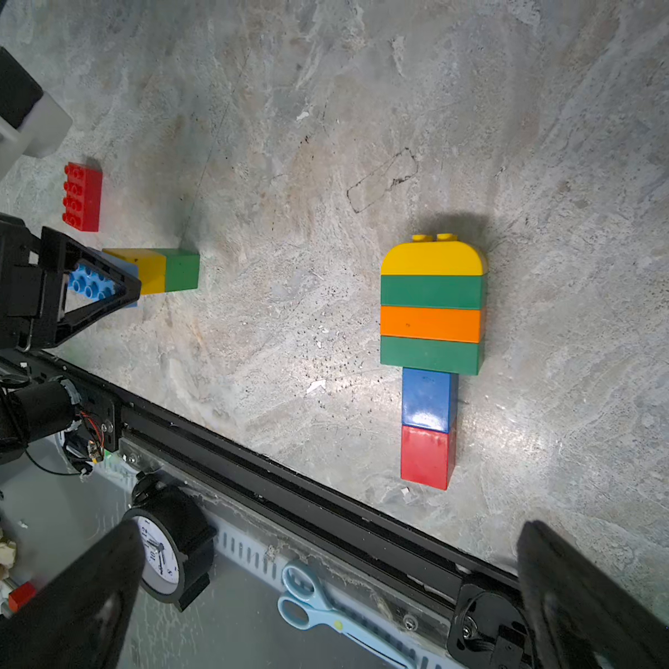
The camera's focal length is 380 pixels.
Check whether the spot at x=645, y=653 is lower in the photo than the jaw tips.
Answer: Yes
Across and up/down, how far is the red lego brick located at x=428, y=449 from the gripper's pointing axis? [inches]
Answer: Right: 3 inches; down: 4 inches
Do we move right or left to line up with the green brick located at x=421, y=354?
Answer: Right
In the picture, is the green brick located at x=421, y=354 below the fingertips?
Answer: No
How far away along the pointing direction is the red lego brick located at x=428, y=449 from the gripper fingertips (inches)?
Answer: 5 inches
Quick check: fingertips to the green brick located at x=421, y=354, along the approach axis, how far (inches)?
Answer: 6 inches
